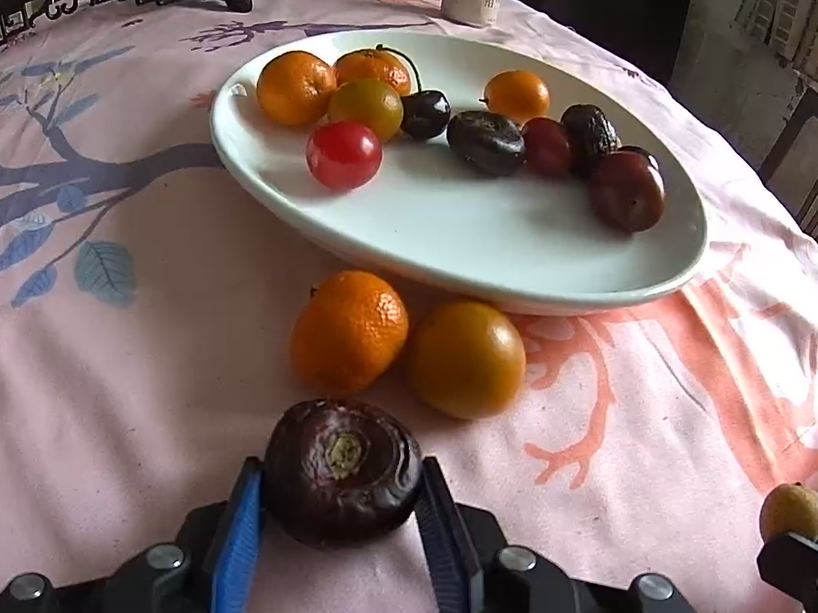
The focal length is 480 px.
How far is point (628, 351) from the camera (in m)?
0.167
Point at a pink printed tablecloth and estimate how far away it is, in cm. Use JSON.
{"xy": [31, 398], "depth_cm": 13.9}
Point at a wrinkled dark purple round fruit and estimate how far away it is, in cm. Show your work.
Location: (343, 482)
Edge pixels: (263, 468), (420, 474)
Apparent size = √((420 − 263)² + (474 − 468)²) = 157 px
Actual size ≈ 3.9 cm
Depth = focal length × actual size ÷ apparent size = 480 × 3.9 ÷ 157 = 11.9 cm
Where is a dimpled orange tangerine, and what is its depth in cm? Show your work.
Location: (348, 332)
Edge pixels: (302, 310), (395, 360)
Apparent size = √((395 − 302)² + (360 − 310)²) = 106 px
Actual size ≈ 3.0 cm
Depth = focal length × actual size ÷ apparent size = 480 × 3.0 ÷ 106 = 13.6 cm
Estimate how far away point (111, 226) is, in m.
0.190
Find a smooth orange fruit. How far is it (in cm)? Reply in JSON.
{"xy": [464, 359], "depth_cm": 12.8}
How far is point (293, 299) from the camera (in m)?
0.170
